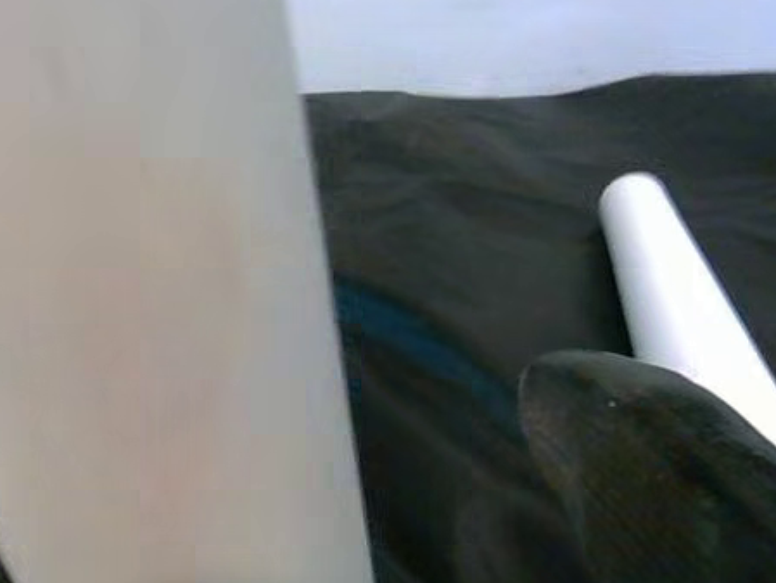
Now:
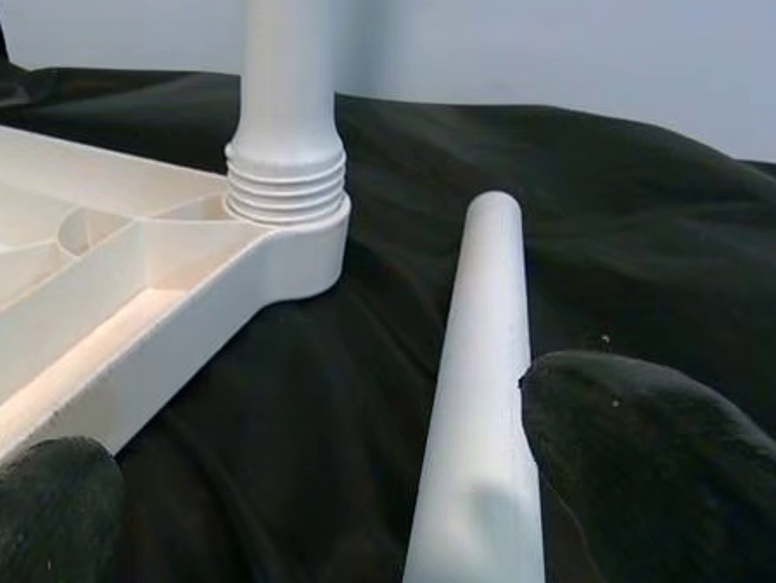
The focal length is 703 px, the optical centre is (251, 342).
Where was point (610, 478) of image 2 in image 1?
on the gripper
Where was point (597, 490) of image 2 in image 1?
on the gripper
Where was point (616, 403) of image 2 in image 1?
on the gripper
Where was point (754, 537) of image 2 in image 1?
on the gripper
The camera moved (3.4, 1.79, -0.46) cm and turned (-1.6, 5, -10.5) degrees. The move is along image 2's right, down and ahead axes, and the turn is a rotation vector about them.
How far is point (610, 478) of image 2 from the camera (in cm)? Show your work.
In image 1: it moves with the camera, so can't triangulate
Depth by eye ≈ 7.9 cm
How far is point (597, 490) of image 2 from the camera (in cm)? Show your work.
In image 1: it moves with the camera, so can't triangulate
Depth by eye ≈ 8.2 cm
